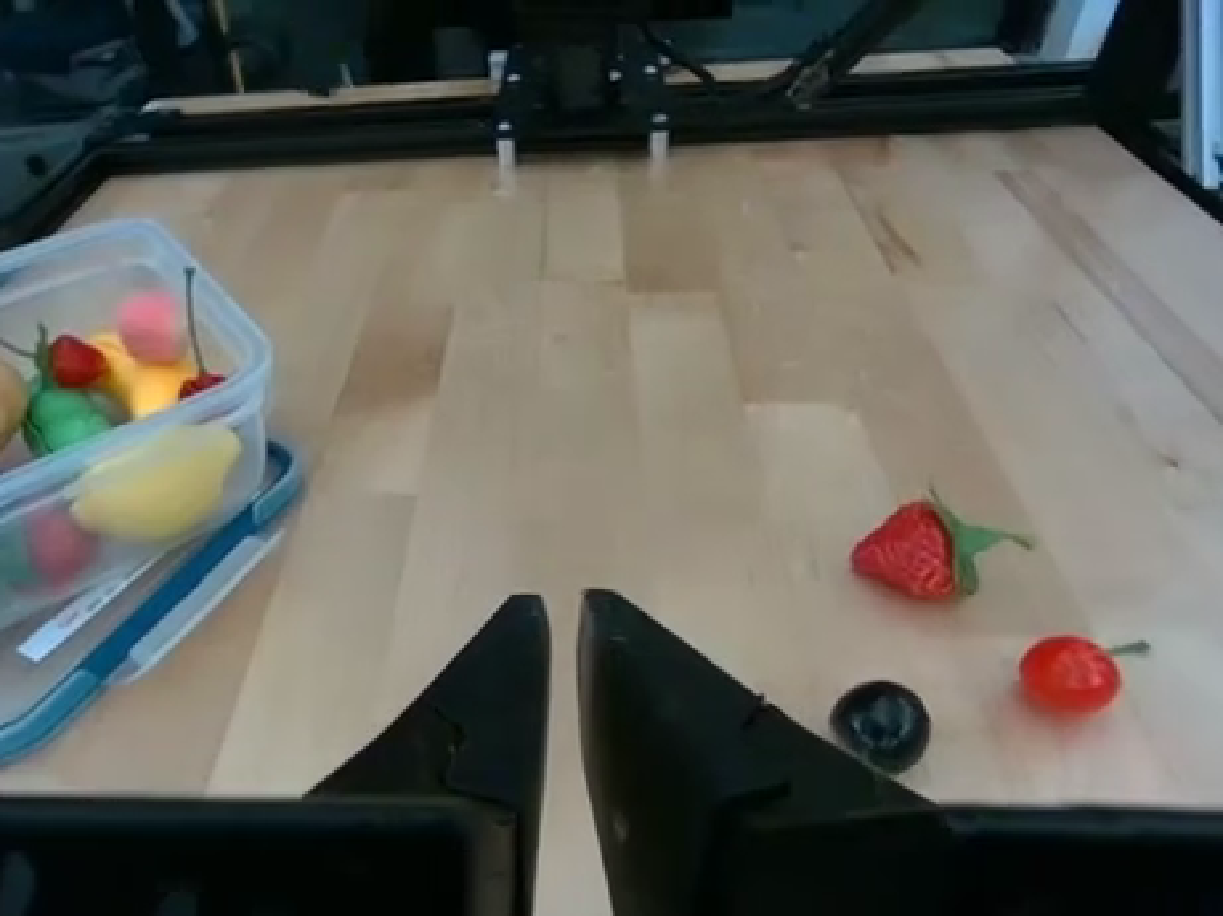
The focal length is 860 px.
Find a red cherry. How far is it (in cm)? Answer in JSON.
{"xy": [1067, 673], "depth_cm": 24.5}
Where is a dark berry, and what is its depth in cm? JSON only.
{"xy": [882, 718], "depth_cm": 23.8}
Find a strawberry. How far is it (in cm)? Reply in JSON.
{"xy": [913, 553], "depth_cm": 28.2}
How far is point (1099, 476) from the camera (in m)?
0.327
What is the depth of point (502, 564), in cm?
31.7
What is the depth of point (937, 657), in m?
0.272
